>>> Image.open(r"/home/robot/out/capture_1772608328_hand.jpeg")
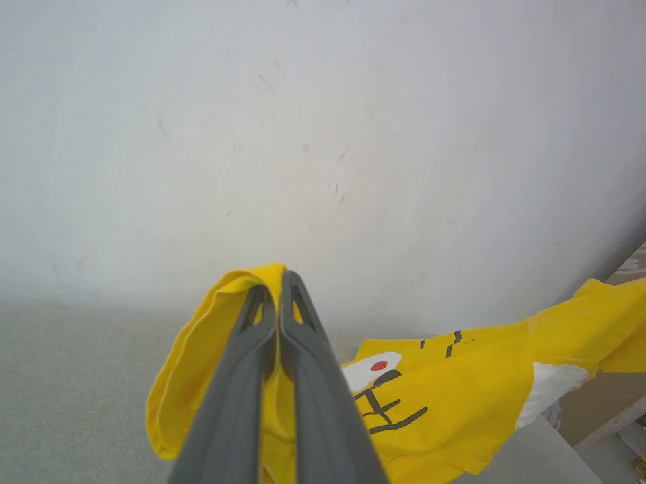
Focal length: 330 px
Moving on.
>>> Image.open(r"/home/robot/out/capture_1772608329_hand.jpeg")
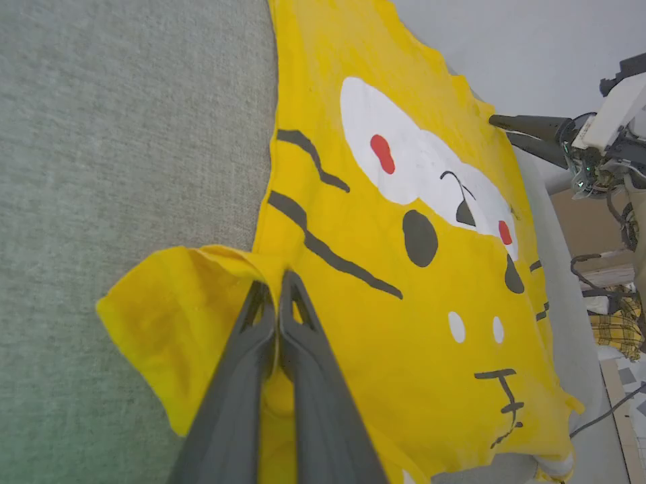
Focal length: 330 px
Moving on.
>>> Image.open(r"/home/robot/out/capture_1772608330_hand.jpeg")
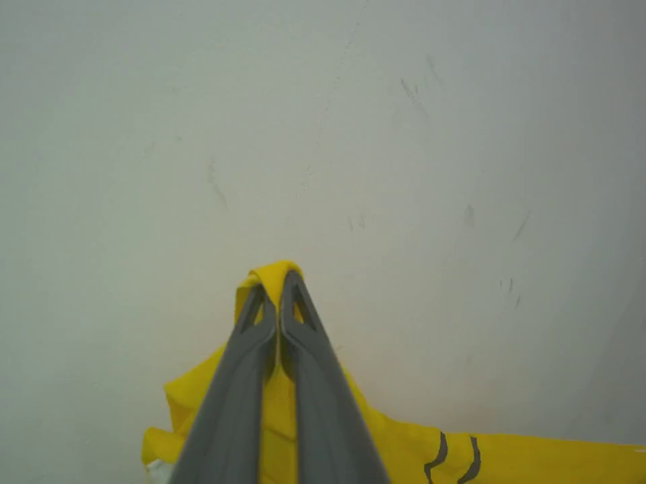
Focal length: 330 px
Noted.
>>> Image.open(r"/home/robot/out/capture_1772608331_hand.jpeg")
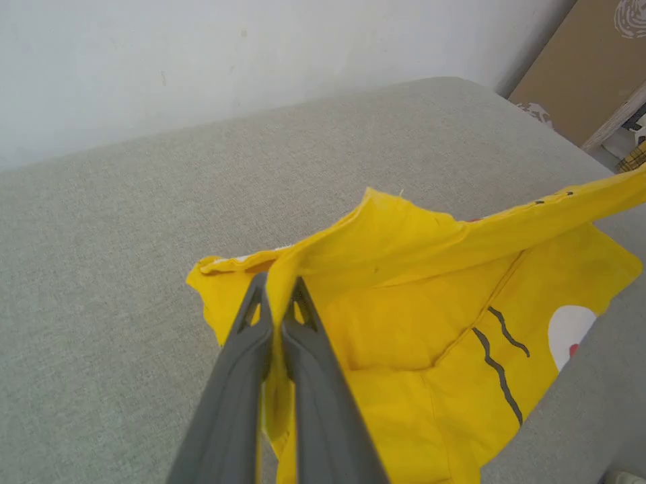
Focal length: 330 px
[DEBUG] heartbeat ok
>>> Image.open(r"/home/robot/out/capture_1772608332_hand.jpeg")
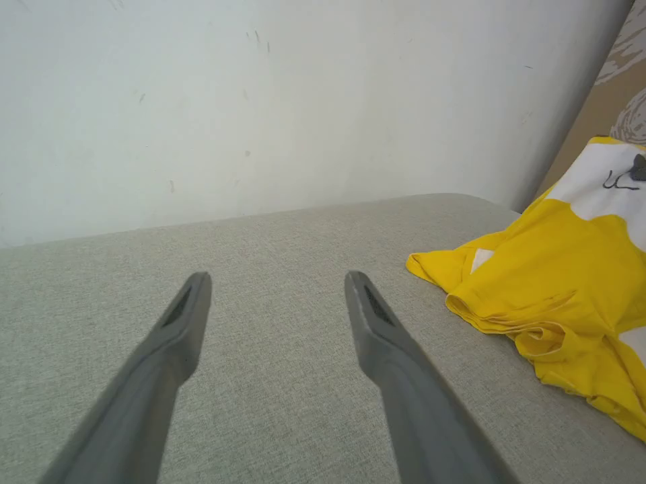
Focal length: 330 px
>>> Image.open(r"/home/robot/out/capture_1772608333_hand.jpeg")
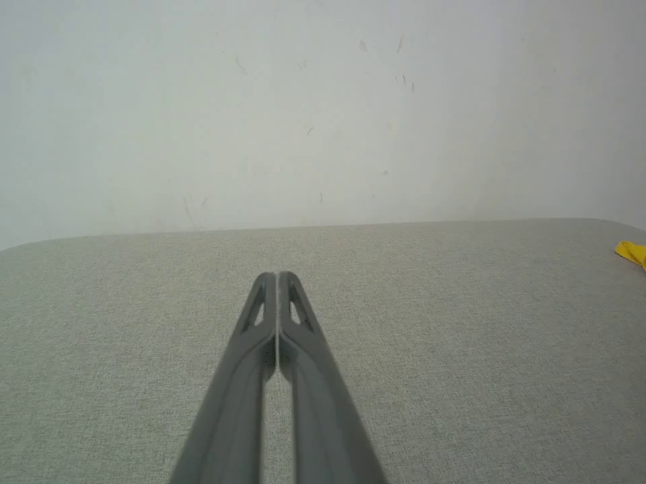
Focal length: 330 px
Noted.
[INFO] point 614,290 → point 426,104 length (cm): 40.2
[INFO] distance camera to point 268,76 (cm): 54.3
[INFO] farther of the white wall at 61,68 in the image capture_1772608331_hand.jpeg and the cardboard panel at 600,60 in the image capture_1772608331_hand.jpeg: cardboard panel
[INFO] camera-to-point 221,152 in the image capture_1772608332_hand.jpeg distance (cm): 51.1
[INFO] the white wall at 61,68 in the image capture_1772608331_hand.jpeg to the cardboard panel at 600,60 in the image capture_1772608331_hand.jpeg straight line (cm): 114.0
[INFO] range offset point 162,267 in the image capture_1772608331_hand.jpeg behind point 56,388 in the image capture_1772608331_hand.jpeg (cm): 6.2
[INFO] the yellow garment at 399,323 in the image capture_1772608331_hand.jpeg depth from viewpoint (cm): 27.0
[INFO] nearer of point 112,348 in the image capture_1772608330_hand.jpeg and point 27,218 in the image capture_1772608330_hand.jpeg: point 27,218 in the image capture_1772608330_hand.jpeg
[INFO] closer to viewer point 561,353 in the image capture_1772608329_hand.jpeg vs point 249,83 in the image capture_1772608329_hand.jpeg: point 249,83 in the image capture_1772608329_hand.jpeg
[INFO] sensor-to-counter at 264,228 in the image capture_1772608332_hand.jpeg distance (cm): 38.8
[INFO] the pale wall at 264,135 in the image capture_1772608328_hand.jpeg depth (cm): 47.4
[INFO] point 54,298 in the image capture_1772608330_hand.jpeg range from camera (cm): 18.1
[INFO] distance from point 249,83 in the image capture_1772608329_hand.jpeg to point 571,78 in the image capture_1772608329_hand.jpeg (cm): 79.6
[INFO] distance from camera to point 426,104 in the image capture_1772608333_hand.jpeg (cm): 61.7
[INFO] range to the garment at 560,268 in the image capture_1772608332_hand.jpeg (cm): 28.6
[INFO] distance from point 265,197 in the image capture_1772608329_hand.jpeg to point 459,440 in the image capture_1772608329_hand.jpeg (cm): 14.4
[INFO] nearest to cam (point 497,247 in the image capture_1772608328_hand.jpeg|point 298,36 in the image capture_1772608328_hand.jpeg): point 298,36 in the image capture_1772608328_hand.jpeg
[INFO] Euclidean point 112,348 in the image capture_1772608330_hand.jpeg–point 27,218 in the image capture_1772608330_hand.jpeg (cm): 9.2
